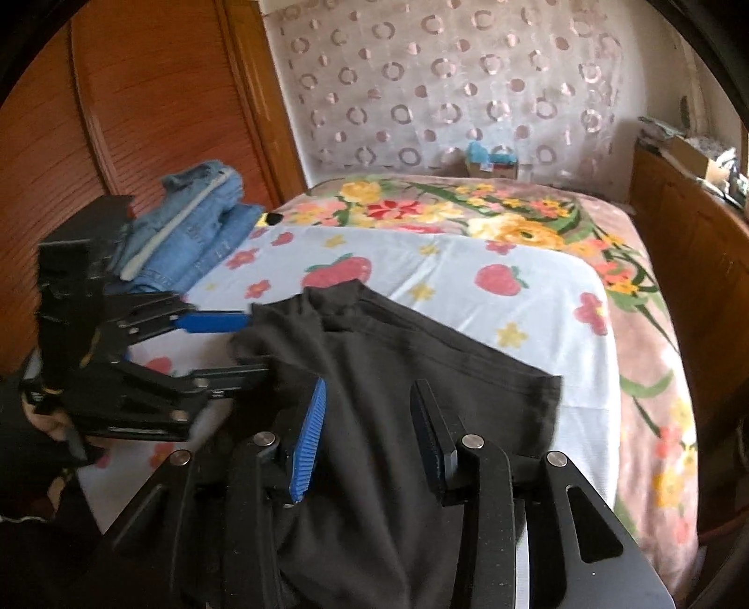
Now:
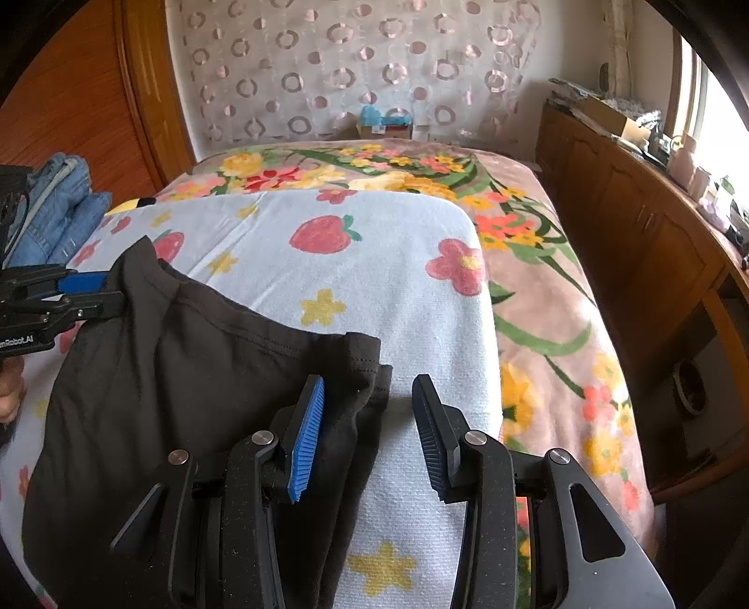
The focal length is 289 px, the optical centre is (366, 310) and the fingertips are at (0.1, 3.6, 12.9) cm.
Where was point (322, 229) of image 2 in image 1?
[497, 275]
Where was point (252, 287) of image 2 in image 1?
[453, 315]
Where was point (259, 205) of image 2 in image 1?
[438, 247]
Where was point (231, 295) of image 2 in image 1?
[439, 319]
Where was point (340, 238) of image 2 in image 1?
[513, 284]
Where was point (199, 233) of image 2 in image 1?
[386, 262]
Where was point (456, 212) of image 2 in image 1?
[587, 270]
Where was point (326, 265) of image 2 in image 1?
[508, 304]
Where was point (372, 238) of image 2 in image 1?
[535, 286]
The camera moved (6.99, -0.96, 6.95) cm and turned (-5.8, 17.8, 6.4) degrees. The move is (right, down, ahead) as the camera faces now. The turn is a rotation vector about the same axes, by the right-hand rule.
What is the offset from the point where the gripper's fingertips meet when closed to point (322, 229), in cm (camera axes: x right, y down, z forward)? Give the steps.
In image 1: (497, 275)
Lens distortion: too large to triangulate
Depth ≈ 20.7 cm
Right of the camera ≈ -3.3 cm
Down from the camera ≈ -5.9 cm
From the fingertips = (right, down, depth) − fingertips = (-3.3, -5.9, 20.7) − (0.1, 3.6, 12.9) = (-3.4, -9.5, 7.8) cm
Between the fingers? no
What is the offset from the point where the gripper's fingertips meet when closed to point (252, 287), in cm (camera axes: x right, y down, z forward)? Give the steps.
In image 1: (453, 315)
Lens distortion: too large to triangulate
Depth ≈ 17.4 cm
Right of the camera ≈ -7.3 cm
Down from the camera ≈ -1.4 cm
From the fingertips = (right, down, depth) − fingertips = (-7.3, -1.4, 17.4) − (0.1, 3.6, 12.9) = (-7.4, -5.0, 4.5) cm
Between the fingers? no
